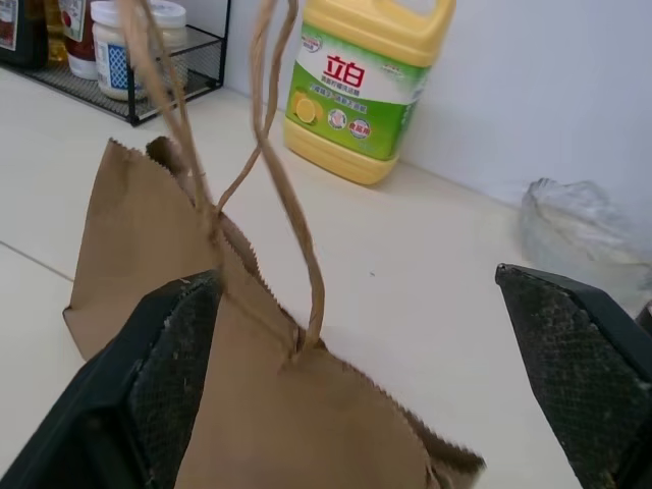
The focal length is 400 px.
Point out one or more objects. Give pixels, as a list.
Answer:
- crinkled clear plastic container (587, 228)

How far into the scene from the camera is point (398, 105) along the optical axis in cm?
41.2

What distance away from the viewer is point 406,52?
1.260 ft

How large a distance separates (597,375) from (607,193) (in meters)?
0.52

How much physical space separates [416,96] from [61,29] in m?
0.44

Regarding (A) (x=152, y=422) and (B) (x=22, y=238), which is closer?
(A) (x=152, y=422)

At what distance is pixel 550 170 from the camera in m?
0.50

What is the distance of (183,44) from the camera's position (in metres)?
0.51

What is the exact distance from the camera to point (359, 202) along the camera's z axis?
45.3 cm

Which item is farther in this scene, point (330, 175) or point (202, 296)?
point (330, 175)

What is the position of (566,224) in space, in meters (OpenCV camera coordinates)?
(0.294, -0.020, 0.473)

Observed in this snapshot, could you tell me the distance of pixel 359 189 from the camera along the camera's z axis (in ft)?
1.56

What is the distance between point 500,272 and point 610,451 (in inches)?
1.89

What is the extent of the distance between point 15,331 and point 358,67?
361 mm

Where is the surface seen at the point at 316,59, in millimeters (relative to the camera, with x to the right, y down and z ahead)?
(-4, -193, 425)

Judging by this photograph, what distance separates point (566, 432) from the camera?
0.07 m

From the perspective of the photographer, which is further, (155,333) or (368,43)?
(368,43)

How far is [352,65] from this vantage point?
40.8cm
